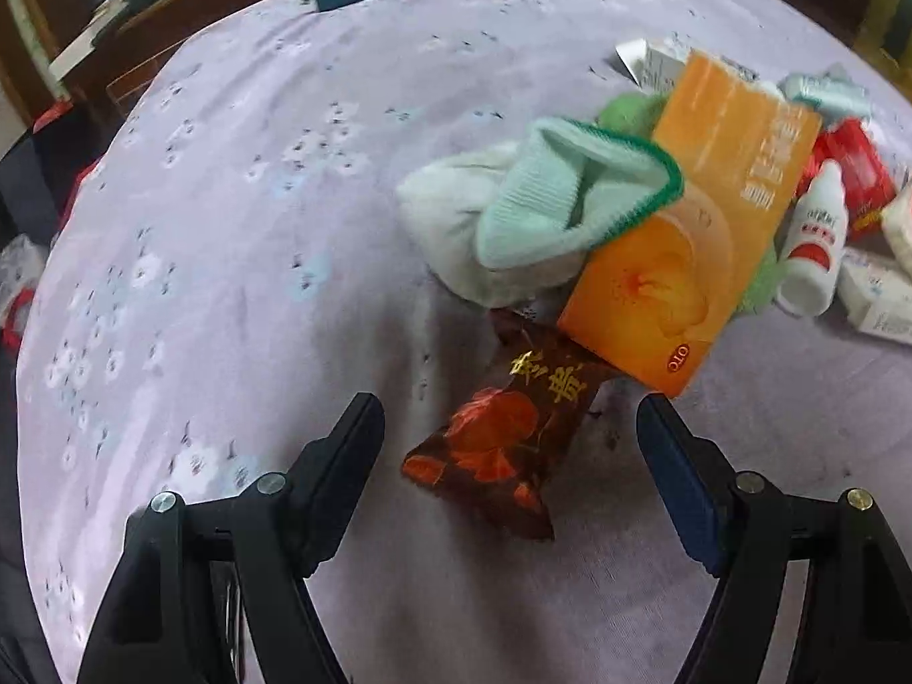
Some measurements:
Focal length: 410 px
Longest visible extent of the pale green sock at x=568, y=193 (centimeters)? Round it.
Roughly 5 centimeters.

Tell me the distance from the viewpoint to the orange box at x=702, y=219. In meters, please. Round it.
Roughly 0.11 meters.

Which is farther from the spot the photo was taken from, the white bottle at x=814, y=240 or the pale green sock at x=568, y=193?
The white bottle.

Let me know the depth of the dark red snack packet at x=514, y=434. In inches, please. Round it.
Roughly 4 inches.

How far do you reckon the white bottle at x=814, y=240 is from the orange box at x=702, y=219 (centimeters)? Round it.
Roughly 8 centimeters.

